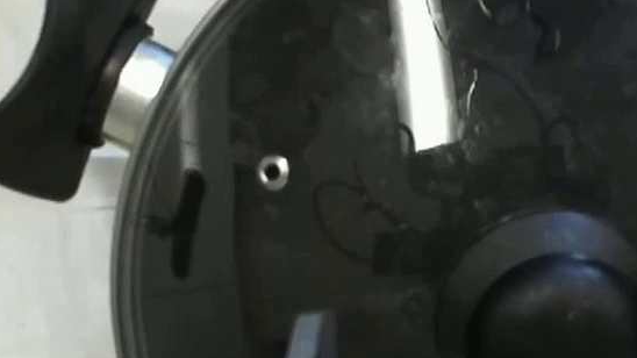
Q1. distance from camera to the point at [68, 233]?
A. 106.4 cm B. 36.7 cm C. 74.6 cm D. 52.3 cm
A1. B. 36.7 cm

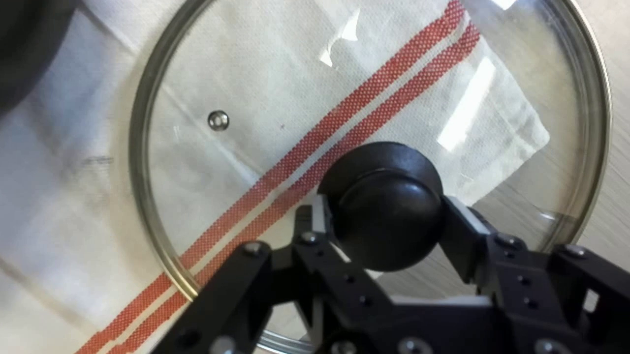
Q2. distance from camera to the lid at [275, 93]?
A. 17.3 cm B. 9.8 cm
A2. A. 17.3 cm

